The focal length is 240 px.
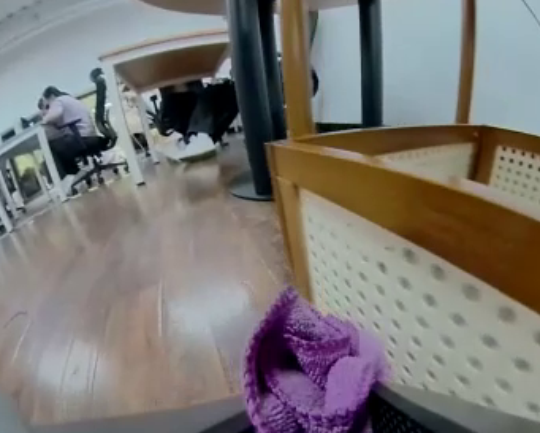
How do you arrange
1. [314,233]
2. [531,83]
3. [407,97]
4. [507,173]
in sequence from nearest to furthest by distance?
[314,233] < [507,173] < [531,83] < [407,97]

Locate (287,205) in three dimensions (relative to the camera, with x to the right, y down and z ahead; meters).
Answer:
(0.011, -0.007, 0.161)

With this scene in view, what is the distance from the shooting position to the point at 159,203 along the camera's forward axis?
867 millimetres

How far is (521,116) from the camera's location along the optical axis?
0.58 metres

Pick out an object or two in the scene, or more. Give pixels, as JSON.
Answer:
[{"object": "purple cloth", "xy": [308, 400]}]

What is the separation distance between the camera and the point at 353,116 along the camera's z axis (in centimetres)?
156.5

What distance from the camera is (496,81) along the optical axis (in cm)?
64.7

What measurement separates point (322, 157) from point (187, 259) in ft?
1.32

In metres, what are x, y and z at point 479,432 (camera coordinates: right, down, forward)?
(0.056, 0.061, 0.033)

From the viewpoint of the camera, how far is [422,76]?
39.22 inches

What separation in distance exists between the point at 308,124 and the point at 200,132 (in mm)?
1685

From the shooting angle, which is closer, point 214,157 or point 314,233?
point 314,233

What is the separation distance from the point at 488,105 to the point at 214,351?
1.22 metres

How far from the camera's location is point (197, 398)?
0.20 m

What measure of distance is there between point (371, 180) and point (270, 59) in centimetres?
89.2

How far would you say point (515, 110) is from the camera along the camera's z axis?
600mm

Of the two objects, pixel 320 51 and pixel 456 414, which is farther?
pixel 320 51

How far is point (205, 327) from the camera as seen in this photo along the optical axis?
28.3 centimetres
